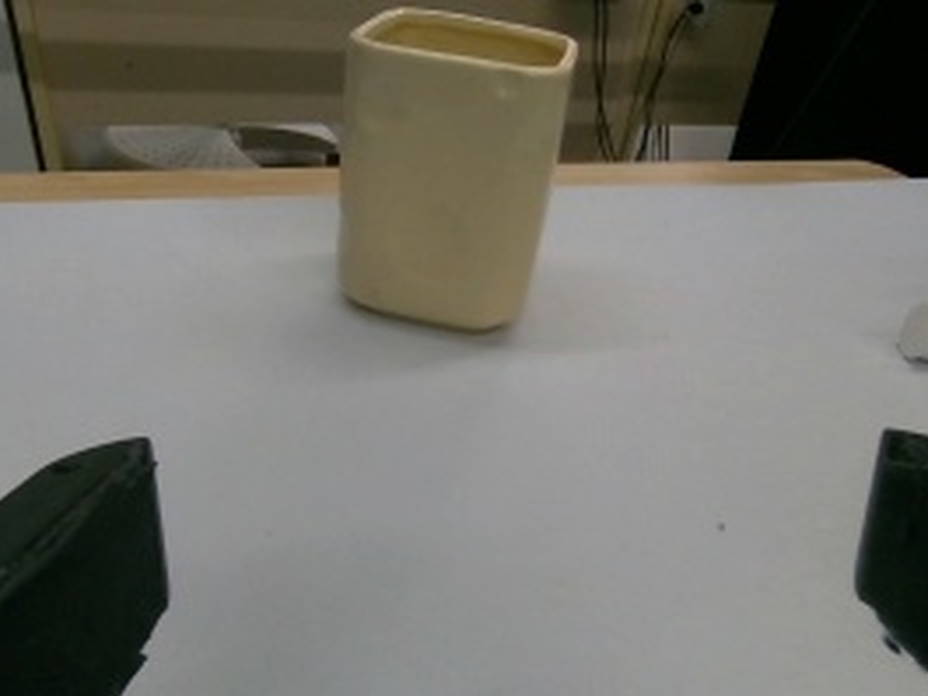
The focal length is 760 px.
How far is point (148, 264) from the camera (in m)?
0.346
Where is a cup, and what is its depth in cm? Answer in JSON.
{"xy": [460, 78], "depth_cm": 25.9}
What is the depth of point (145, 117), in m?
1.314
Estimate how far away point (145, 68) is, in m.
1.267
